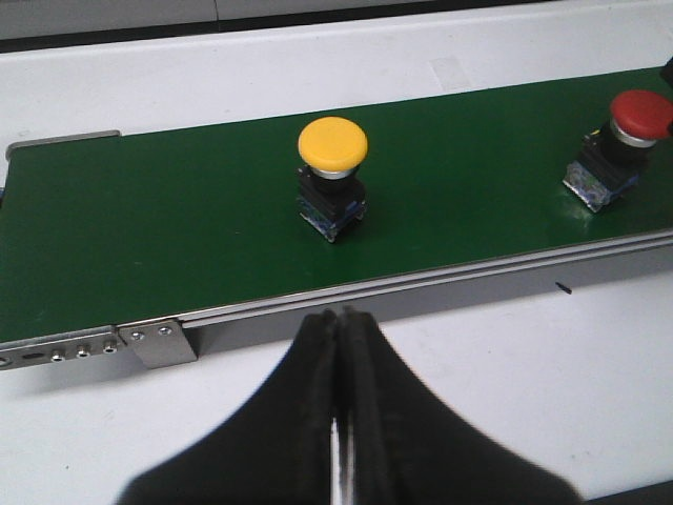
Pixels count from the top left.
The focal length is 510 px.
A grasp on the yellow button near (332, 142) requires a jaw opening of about 37mm.
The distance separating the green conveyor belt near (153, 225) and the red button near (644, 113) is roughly 305mm.
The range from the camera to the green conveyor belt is 336mm.
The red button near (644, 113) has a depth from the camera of 298mm.
